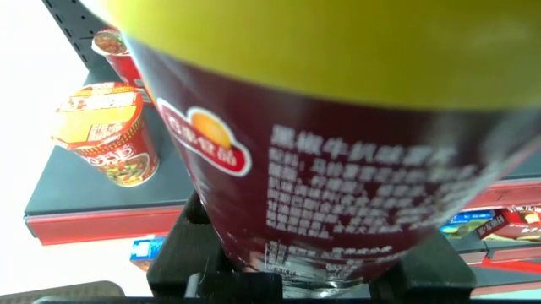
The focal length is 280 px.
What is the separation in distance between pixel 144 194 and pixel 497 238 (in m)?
0.76

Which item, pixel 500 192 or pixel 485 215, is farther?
pixel 485 215

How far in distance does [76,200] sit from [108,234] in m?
0.05

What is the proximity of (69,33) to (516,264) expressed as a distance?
3.501 ft

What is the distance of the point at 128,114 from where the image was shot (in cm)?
28.1

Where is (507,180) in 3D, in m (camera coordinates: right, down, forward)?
(0.303, 0.031, 0.359)

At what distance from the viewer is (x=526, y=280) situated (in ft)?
2.41

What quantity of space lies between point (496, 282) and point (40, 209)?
0.97m

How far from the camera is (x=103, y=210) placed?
1.077 ft

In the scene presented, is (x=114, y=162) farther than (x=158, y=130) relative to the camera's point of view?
No

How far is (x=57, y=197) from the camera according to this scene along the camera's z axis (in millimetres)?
334

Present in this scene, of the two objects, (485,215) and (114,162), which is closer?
(114,162)

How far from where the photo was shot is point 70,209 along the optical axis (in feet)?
1.07

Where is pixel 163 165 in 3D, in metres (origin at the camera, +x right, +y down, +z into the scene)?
(-0.137, 0.012, 0.364)

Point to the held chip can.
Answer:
(338, 169)

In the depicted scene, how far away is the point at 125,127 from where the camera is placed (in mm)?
272

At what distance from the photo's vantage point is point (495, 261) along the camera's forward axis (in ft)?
2.28

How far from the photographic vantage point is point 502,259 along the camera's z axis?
26.95 inches
